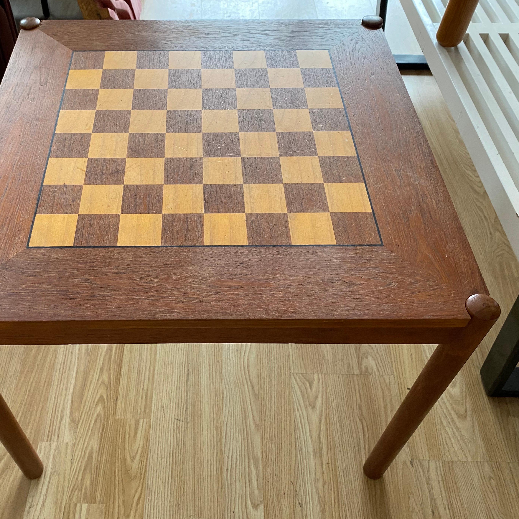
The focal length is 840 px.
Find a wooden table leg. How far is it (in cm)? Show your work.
Pixel: (433, 384)
Edges: (367, 474), (492, 298)
Apparent span = sqrt((492 - 367)^2 + (474 - 298)^2) = 216 px
Real span: about 27.3 cm
Distance from the camera = focal length * real span / apparent span = 840 * 27.3 / 216 = 106.2 cm
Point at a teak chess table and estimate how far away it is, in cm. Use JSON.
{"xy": [203, 207], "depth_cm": 111.3}
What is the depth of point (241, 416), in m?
1.367
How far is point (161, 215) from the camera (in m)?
1.104
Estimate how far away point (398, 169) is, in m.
1.159
